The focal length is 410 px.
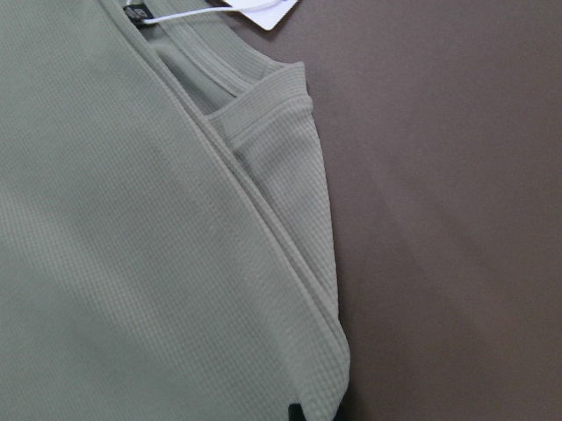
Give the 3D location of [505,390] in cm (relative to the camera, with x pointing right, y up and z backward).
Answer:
(9.0, -7.4, -16.4)

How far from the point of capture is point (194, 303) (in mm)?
175

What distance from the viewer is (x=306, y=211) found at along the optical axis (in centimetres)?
18.1

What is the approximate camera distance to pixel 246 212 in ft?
0.583

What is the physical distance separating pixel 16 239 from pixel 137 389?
0.314 feet

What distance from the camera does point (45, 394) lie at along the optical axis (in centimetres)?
18.6

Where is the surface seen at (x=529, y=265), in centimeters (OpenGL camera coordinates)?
(10.3, -2.4, -17.0)

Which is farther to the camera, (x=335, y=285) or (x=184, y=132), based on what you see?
(x=184, y=132)

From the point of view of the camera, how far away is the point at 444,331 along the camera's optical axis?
0.561 feet

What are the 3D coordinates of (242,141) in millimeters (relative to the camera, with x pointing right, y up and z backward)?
(-19, 32, -192)

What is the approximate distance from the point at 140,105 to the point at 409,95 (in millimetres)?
130

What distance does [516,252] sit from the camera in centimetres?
17.1

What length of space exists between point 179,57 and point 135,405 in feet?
0.546

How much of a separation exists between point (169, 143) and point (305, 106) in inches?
2.62

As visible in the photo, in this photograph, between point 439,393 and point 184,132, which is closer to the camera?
point 439,393

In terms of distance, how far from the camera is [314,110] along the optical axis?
0.634 ft

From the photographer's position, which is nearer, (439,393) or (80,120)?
(439,393)

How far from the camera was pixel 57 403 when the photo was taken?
0.605 ft

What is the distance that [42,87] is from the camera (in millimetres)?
214

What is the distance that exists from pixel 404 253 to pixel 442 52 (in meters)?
0.097

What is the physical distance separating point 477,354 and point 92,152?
0.653 feet
